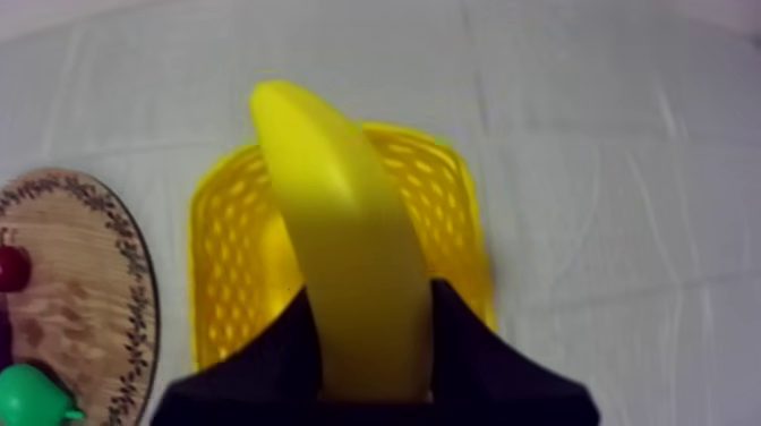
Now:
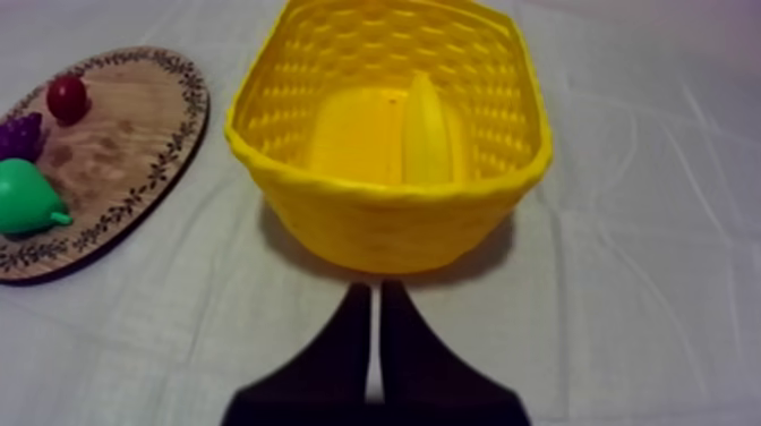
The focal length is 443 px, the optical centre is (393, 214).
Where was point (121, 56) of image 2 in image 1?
[33, 185]
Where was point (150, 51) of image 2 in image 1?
[59, 177]
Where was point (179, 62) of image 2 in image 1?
[96, 194]
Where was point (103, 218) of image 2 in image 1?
[111, 409]
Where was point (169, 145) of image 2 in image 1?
[131, 320]
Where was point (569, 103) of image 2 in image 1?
[525, 156]
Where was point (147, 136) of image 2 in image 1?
[104, 303]
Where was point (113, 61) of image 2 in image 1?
[28, 193]
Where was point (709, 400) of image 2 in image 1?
out of view
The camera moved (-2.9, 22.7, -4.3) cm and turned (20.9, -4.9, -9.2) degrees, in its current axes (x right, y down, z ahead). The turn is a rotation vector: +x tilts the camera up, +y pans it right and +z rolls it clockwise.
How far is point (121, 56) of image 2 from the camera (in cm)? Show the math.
Same point in image 1: (33, 185)
Lens distortion: too large to triangulate
Depth ≈ 41.6 cm
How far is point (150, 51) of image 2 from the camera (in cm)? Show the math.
Same point in image 1: (59, 177)
Lens distortion: too large to triangulate
Depth ≈ 41.7 cm
